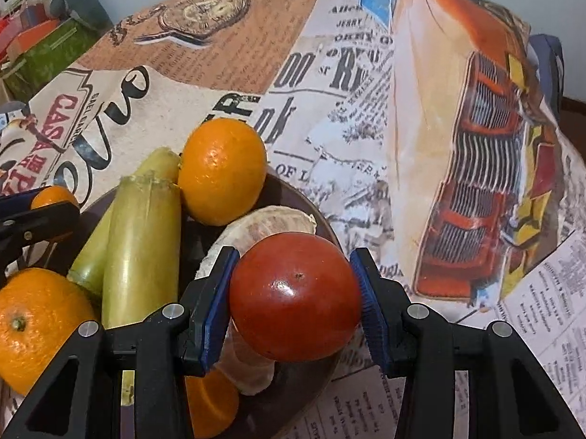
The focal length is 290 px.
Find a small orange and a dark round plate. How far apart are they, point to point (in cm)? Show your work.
Small orange: pixel (223, 173), depth ≈ 14.7 cm
Dark round plate: pixel (265, 415), depth ≈ 9.7 cm
Offset in the image plane ≈ 10.7 cm
Depth offset = 14.7 − 9.7 = 5.0 cm
Distance = √(offset in the image plane² + depth offset²) = √(10.7² + 5.0²) = 11.8 cm
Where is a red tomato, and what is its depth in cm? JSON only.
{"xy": [294, 288], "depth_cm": 8.6}
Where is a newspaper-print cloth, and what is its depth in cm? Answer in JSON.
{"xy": [396, 105], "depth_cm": 22.3}
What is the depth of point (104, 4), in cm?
101.7
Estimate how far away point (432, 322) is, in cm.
6.9
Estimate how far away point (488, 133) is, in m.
0.19
